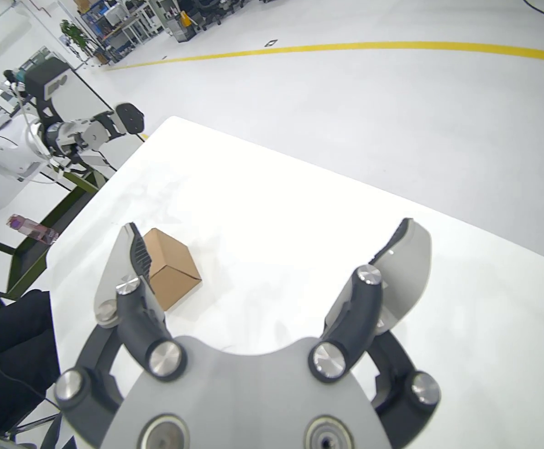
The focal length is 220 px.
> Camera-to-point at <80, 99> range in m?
1.222
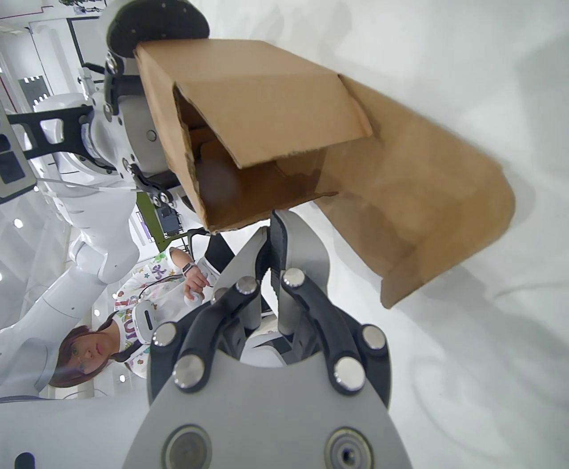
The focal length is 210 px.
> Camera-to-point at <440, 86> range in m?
0.067
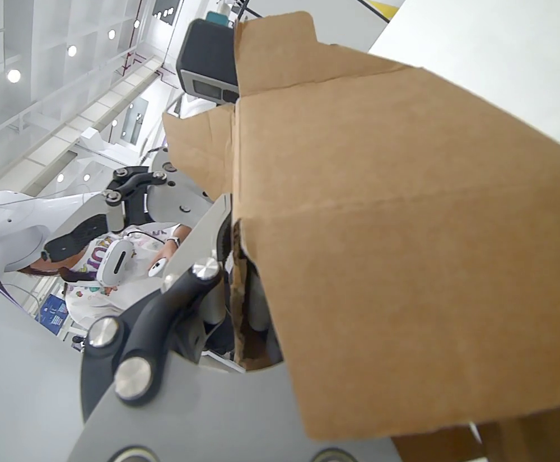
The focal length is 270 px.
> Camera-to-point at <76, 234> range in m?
0.147
